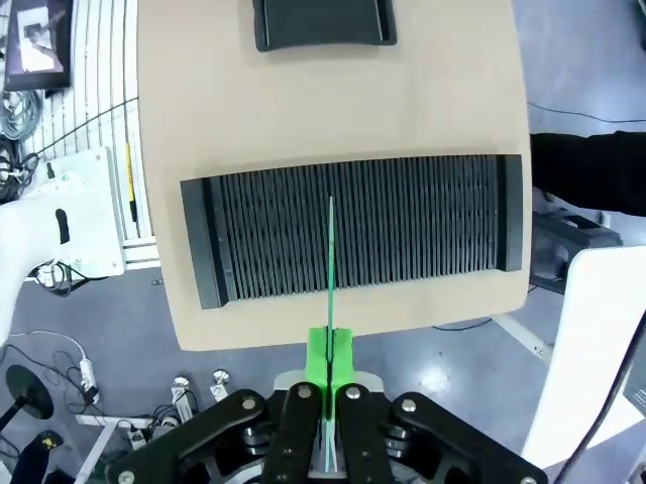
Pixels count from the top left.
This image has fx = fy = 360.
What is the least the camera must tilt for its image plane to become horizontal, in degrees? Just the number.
13
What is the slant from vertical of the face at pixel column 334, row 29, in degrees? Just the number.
89
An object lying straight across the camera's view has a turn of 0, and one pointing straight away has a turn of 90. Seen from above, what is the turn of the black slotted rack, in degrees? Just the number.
5
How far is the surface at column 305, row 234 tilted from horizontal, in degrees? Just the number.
3
